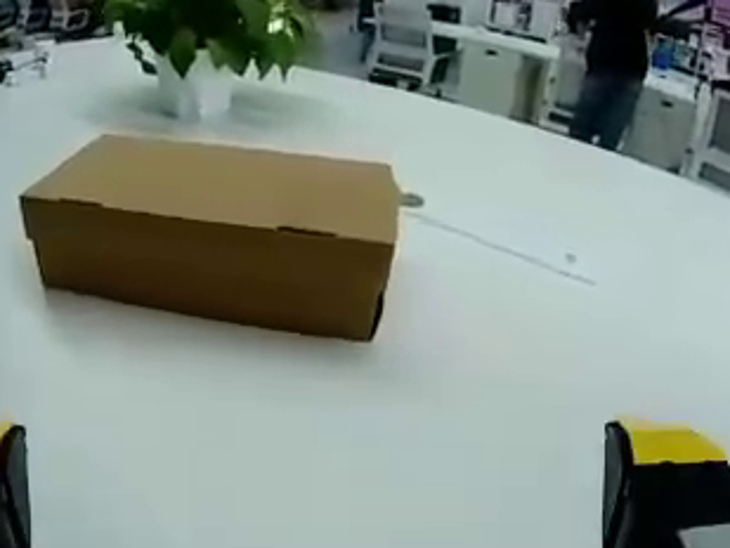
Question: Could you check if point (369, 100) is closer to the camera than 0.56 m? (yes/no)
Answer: No

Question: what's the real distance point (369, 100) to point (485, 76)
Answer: Around 2.289 m

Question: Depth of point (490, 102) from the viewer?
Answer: Around 3.075 m

